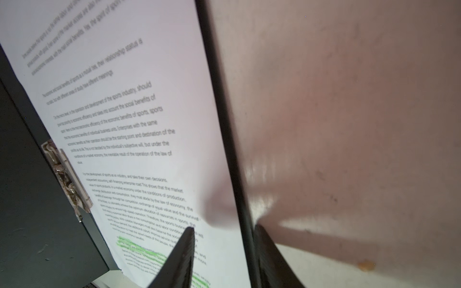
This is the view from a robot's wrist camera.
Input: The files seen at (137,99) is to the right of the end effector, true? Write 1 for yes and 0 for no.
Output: 0
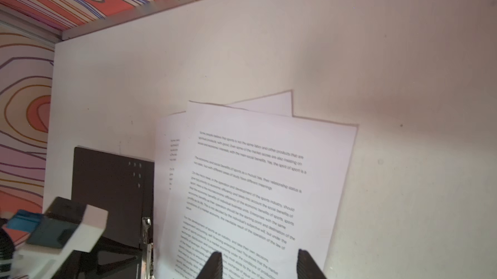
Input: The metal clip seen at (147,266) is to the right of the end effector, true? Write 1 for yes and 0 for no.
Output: 0
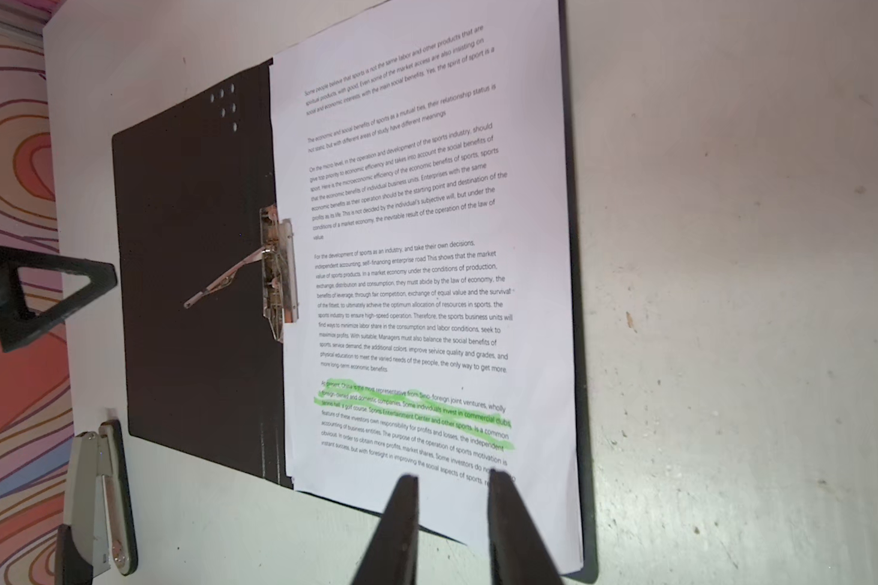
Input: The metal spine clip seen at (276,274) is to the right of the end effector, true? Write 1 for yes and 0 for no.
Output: 0
